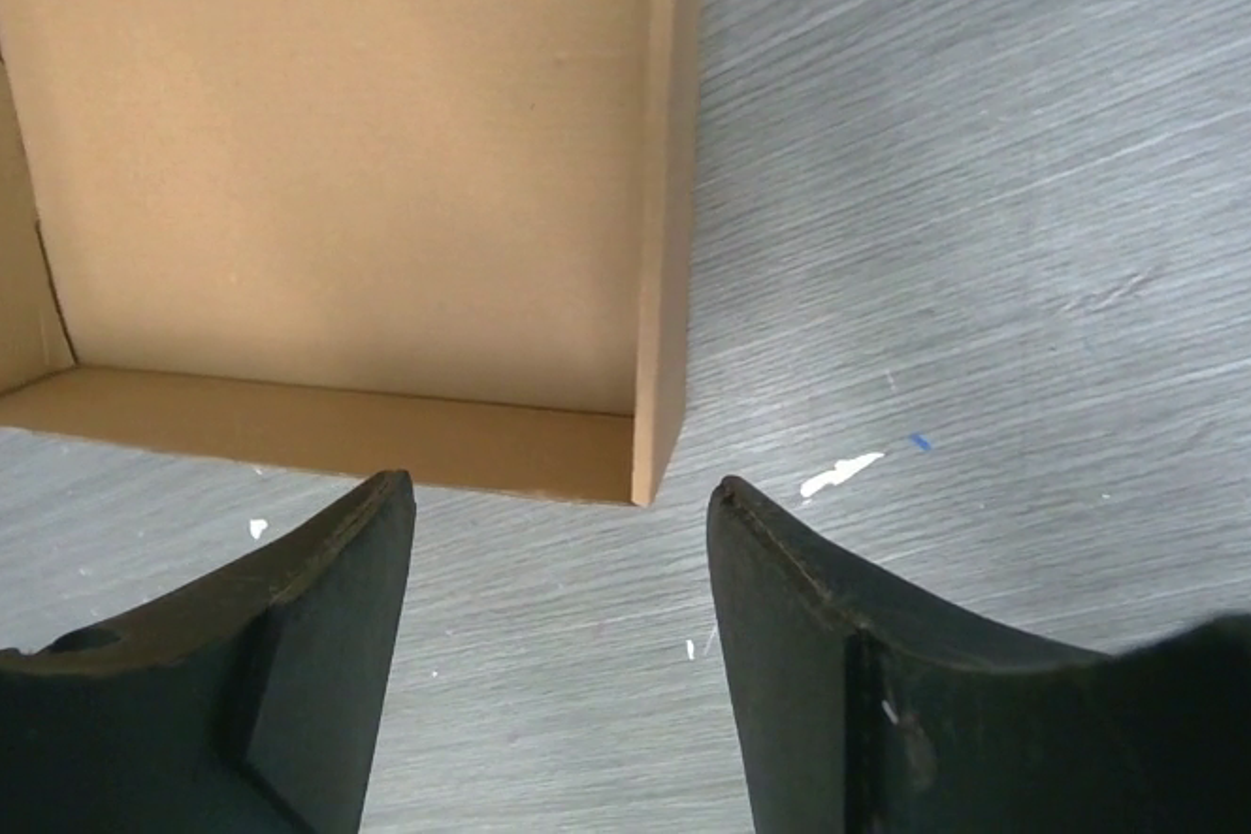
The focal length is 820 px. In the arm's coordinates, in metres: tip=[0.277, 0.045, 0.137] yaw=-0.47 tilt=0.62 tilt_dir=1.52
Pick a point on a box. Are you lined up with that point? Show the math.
Box: at (272, 166)
Where the gripper would land, going straight down: (629, 386)
Gap right in the image ≈ -0.141 m
Gap up in the image ≈ 0.051 m
Image right, in the arm's axes = (cos(yaw), sin(yaw)) = (cos(-0.47), sin(-0.47)) = (0.892, -0.453)
Image up, in the arm's axes = (-sin(yaw), cos(yaw)) = (0.453, 0.892)
Move = gap right × image right + gap up × image up = -0.141 × (0.892, -0.453) + 0.051 × (0.453, 0.892) = (-0.103, 0.109) m
Goal = tip + move = (0.277, 0.045) + (-0.103, 0.109) = (0.174, 0.154) m
Distance to move = √((-0.103)² + 0.109²) = 0.150 m
Lined up (within 0.02 m)? 0.150 ≥ 0.02, so no
